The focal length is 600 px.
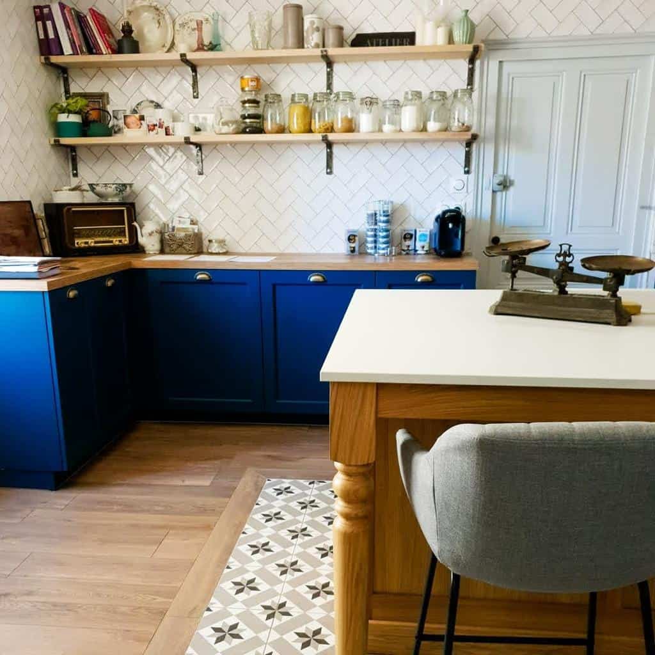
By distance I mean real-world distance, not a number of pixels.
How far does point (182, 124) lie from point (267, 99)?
0.51 meters

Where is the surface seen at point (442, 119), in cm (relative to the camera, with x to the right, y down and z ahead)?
(62, -112, 324)

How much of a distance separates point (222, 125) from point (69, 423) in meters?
1.81

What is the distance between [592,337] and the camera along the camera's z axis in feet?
4.76

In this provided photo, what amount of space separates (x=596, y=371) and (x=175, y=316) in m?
2.40

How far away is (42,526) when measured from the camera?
2.30 meters

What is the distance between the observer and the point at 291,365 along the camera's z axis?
318 centimetres

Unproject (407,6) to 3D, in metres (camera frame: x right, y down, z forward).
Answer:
(0.44, -1.76, 3.30)

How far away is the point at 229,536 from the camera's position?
2215mm

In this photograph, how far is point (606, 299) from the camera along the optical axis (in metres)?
1.59

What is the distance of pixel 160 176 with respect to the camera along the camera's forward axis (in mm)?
3621

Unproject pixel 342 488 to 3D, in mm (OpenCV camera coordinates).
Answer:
(32, 346, 1296)

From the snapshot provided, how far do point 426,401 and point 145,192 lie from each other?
292cm

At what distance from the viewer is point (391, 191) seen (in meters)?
3.50

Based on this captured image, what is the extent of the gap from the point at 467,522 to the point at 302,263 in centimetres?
218

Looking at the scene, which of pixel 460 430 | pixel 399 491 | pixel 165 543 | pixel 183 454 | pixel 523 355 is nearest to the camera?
pixel 460 430

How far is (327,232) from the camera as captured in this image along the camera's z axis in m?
3.59

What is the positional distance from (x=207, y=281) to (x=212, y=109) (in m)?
1.10

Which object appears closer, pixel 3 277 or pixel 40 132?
pixel 3 277

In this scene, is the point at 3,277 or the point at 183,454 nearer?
the point at 3,277

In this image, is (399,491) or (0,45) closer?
(399,491)

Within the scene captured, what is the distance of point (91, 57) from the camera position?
10.7 feet

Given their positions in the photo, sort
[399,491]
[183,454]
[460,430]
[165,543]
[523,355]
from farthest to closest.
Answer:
1. [183,454]
2. [165,543]
3. [399,491]
4. [523,355]
5. [460,430]
